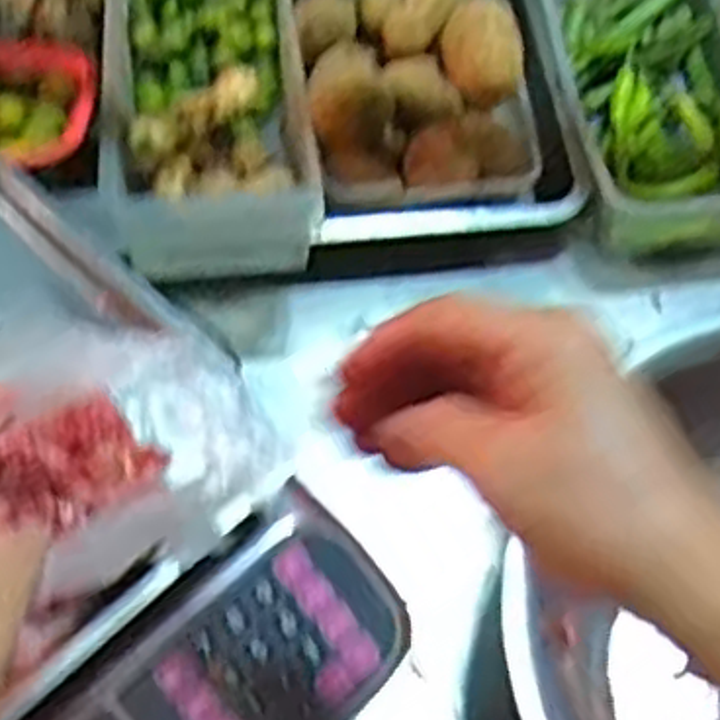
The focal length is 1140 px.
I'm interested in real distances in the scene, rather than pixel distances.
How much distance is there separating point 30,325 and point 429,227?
305 mm

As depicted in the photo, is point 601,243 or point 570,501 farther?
point 601,243

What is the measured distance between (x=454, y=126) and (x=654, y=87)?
7.56 inches

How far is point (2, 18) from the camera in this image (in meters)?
0.820

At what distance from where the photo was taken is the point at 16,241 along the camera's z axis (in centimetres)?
55.8

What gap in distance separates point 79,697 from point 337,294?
0.377 meters

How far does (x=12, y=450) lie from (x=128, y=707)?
0.124 meters

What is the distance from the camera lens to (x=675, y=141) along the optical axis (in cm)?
84.5

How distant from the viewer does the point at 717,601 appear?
31.3 centimetres

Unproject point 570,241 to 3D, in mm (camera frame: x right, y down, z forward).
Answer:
(148, -83, 801)

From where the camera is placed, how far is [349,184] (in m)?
0.757

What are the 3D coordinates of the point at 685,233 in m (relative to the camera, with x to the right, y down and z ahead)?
(0.226, -0.088, 0.792)

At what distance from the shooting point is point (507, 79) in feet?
2.547

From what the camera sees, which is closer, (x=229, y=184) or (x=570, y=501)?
(x=570, y=501)

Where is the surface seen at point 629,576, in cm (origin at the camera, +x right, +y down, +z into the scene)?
(7.7, 6.2, 32.4)

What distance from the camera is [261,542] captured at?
20.30 inches

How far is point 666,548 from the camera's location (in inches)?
12.47

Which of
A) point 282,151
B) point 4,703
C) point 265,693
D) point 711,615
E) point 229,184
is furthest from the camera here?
point 282,151

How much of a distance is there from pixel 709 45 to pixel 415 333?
620mm

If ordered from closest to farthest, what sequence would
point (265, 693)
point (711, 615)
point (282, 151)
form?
1. point (711, 615)
2. point (265, 693)
3. point (282, 151)

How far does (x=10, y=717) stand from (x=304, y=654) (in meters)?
0.131

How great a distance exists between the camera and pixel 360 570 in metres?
0.537

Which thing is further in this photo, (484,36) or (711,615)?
(484,36)
